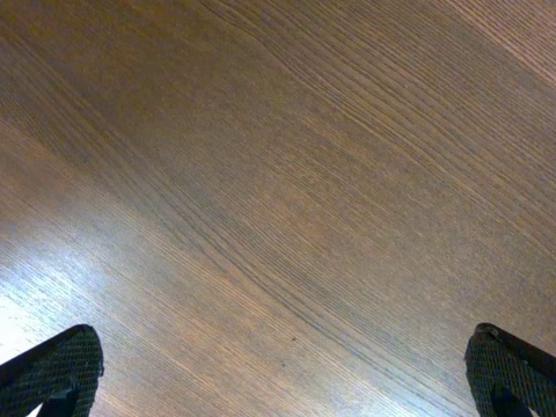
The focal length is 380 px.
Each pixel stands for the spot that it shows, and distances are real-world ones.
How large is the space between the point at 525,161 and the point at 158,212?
0.300 m

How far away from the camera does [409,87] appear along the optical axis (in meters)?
0.286

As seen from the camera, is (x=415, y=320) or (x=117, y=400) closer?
(x=415, y=320)

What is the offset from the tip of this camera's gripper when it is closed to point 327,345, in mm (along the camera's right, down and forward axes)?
(41, 86, 231)

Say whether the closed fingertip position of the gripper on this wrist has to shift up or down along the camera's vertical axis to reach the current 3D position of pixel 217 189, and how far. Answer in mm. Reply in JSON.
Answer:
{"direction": "up", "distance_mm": 50}

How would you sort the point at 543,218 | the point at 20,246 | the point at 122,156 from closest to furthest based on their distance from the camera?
the point at 543,218, the point at 122,156, the point at 20,246

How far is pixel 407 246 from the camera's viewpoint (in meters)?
0.304

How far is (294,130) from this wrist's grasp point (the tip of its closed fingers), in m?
0.229

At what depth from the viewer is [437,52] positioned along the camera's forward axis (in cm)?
27.9

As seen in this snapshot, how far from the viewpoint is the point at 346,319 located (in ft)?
1.049

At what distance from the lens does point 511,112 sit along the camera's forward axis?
0.913 ft

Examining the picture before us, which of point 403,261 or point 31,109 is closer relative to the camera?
point 403,261

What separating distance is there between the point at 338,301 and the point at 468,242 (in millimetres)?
116

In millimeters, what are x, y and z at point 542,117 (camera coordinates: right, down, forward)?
(200, -69, 276)

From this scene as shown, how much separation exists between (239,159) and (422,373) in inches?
9.47

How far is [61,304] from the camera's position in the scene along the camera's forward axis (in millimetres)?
355

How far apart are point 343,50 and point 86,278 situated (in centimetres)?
29.9

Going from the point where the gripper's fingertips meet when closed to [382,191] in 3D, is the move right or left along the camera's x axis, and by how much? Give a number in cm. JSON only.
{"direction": "right", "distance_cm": 8.2}

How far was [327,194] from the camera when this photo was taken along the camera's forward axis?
1.005ft

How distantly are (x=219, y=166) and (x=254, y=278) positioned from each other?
100mm

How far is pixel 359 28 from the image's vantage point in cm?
28.5

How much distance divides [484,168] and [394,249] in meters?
0.094

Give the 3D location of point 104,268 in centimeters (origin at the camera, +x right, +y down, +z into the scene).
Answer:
(-15.6, 5.4, 34.3)

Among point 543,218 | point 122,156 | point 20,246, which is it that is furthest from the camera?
point 20,246

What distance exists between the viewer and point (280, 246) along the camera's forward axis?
0.318m

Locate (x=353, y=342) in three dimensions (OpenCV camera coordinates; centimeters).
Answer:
(6.6, 11.6, 32.2)

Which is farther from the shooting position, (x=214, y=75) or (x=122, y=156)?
(x=122, y=156)
